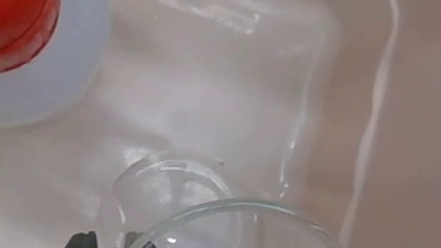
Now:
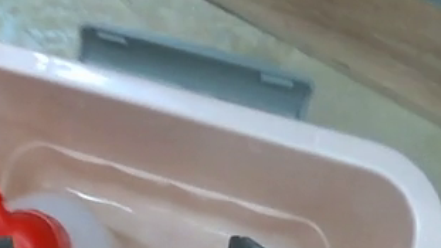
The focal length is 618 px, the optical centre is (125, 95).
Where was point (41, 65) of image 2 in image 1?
out of view
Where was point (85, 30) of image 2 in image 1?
out of view
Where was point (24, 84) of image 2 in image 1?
out of view
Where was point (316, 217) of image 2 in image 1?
out of view
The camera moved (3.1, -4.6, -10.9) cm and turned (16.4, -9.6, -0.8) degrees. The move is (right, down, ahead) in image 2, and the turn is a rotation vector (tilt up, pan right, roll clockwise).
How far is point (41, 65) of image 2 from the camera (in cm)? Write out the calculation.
In image 1: out of view, so can't triangulate
Depth ~ 25.3 cm
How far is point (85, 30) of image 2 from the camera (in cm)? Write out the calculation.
In image 1: out of view, so can't triangulate
Depth ~ 27.3 cm
